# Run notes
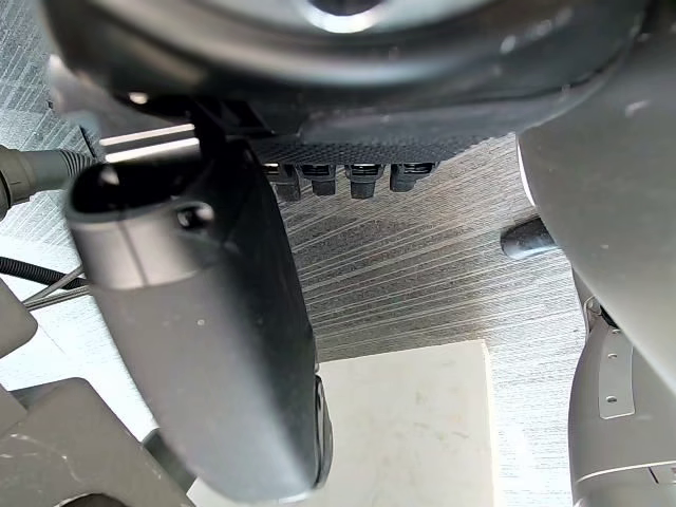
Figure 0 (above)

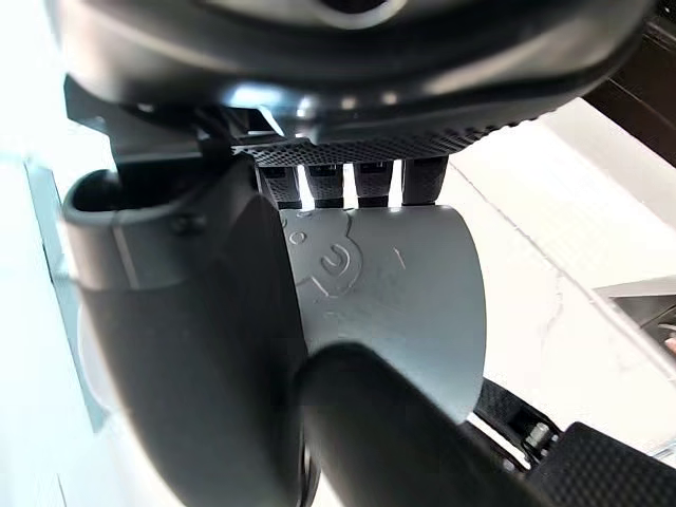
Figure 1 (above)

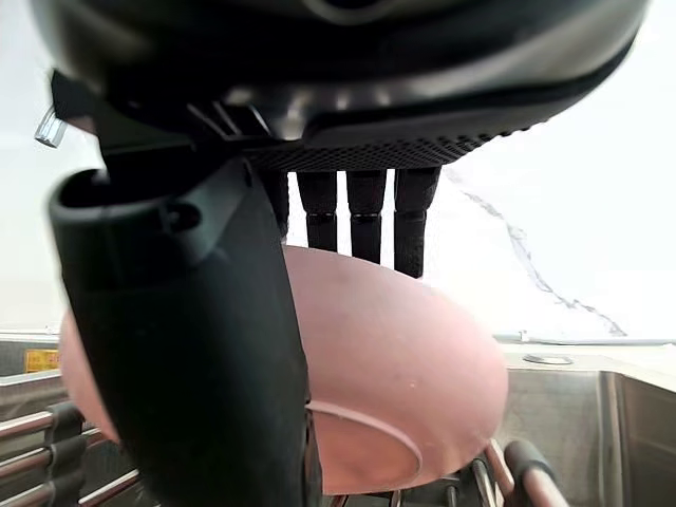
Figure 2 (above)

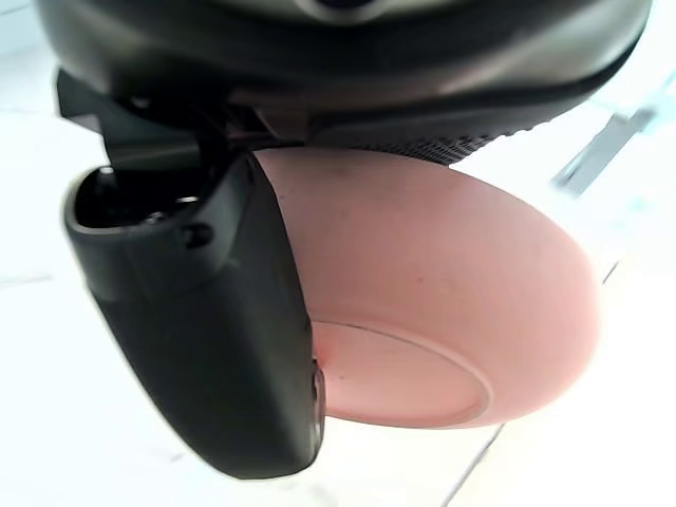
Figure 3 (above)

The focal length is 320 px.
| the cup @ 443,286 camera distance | 83 millimetres |
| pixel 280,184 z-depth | 81 millimetres |
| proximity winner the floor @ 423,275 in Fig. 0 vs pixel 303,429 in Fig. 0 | Pixel 303,429 in Fig. 0 |
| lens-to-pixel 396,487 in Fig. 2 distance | 109 millimetres |
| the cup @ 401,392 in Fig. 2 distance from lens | 88 millimetres |
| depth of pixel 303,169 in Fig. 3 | 80 millimetres |
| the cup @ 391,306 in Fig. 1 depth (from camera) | 90 millimetres |
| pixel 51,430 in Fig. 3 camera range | 420 millimetres |
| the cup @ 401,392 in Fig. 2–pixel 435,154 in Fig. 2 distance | 63 millimetres |
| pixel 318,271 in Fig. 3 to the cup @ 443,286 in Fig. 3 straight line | 33 millimetres |
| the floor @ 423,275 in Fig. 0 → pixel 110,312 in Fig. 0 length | 779 millimetres |
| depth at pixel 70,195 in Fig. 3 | 48 millimetres |
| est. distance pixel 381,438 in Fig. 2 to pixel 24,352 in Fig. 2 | 479 millimetres |
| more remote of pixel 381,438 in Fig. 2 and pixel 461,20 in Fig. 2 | Pixel 381,438 in Fig. 2 |
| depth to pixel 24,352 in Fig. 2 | 365 millimetres |
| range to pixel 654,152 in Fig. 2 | 341 millimetres |
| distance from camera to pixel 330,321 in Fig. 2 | 84 millimetres |
